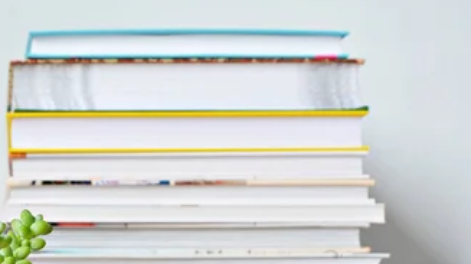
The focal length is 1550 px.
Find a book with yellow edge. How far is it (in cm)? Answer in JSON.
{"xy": [183, 132], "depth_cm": 107.2}
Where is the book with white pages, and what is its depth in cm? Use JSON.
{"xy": [206, 214], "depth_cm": 106.9}
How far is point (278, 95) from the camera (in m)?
1.07
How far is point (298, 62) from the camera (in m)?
1.07
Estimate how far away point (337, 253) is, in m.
1.07
